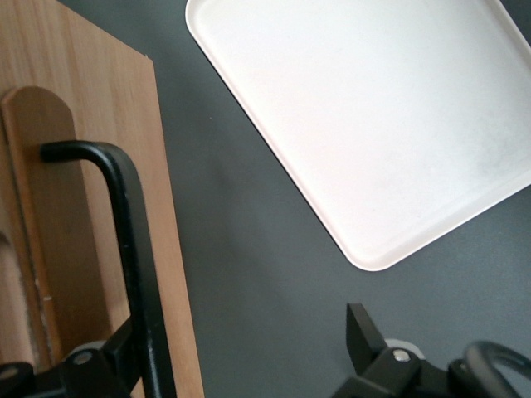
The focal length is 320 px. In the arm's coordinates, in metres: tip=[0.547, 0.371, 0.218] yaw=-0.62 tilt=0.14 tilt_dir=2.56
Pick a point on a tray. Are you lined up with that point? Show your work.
Tray: pixel (390, 104)
Spot straight below the gripper: (290, 217)
Gap right in the image ≈ 0.111 m
Gap up in the image ≈ 0.128 m
Image right, in the arm's axes = (cos(yaw), sin(yaw)) = (cos(-0.62), sin(-0.62)) = (0.814, -0.581)
Image up, in the arm's axes = (-sin(yaw), cos(yaw)) = (0.581, 0.814)
Move = gap right × image right + gap up × image up = 0.111 × (0.814, -0.581) + 0.128 × (0.581, 0.814) = (0.165, 0.040) m
Target = tip + move = (0.547, 0.371) + (0.165, 0.040) = (0.712, 0.411) m
Length of the move = √(0.165² + 0.040²) = 0.170 m
Lined up (within 0.02 m)? 0.170 ≥ 0.02, so no
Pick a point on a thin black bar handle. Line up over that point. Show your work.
Thin black bar handle: pixel (119, 170)
Spot straight below the gripper: (290, 217)
Gap right in the image ≈ -0.037 m
Gap up in the image ≈ 0.069 m
Image right, in the arm's axes = (cos(yaw), sin(yaw)) = (cos(-0.62), sin(-0.62)) = (0.814, -0.581)
Image up, in the arm's axes = (-sin(yaw), cos(yaw)) = (0.581, 0.814)
Move = gap right × image right + gap up × image up = -0.037 × (0.814, -0.581) + 0.069 × (0.581, 0.814) = (0.010, 0.078) m
Target = tip + move = (0.547, 0.371) + (0.010, 0.078) = (0.557, 0.449) m
Length of the move = √(0.010² + 0.078²) = 0.079 m
Lined up already (within 0.02 m)? 0.079 ≥ 0.02, so no
